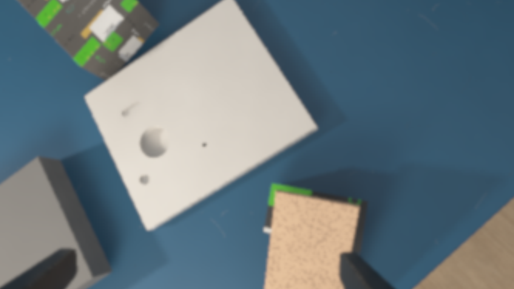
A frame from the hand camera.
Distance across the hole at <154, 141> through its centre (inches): 1.2 inches
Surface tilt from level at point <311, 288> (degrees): 24 deg
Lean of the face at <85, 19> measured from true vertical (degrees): 90 deg
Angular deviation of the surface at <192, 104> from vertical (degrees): 90 deg
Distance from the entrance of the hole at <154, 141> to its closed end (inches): 0.4 inches
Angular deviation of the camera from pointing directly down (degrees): 14 deg
